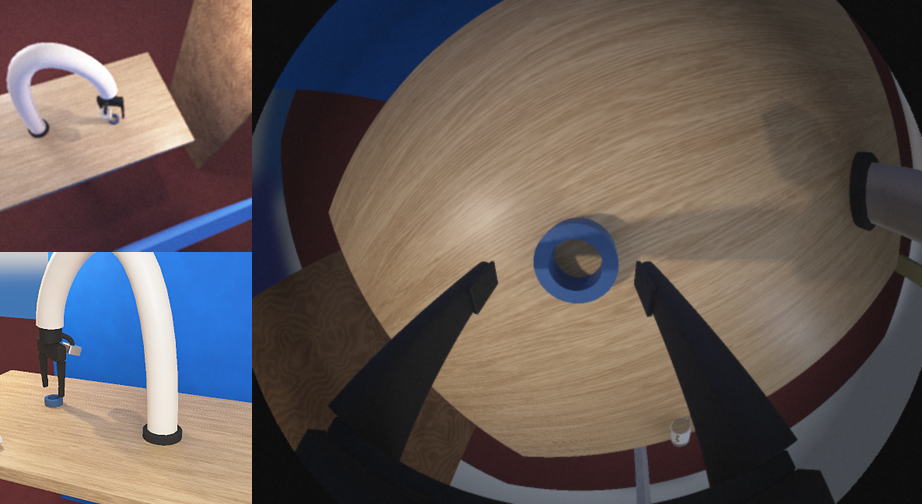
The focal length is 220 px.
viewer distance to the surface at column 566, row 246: 14.3 centimeters.
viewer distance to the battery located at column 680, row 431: 18.6 centimeters.
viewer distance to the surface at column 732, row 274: 14.1 centimeters.
